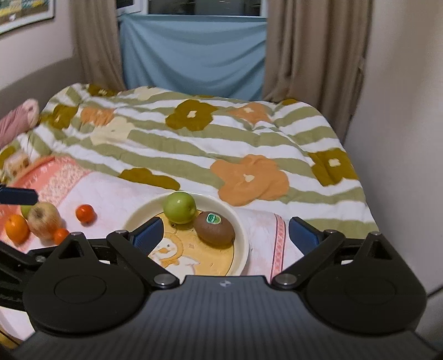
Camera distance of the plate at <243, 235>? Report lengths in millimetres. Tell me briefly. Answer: Close to 296 mm.
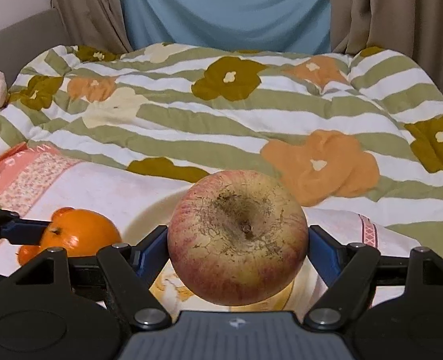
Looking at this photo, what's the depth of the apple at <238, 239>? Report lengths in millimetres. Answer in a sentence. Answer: The camera is 118 mm from the apple at <238, 239>.
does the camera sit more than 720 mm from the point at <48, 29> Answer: yes
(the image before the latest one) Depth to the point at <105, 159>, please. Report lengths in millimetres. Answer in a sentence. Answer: I'd say 783 mm.
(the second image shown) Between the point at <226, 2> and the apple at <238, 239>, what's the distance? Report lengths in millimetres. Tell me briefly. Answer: Estimated: 1488 mm.
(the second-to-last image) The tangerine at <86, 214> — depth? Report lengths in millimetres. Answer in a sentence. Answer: It's about 312 mm away.
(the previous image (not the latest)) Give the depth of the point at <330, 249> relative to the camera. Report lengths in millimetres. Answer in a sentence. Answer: The camera is 73 mm from the point at <330, 249>.
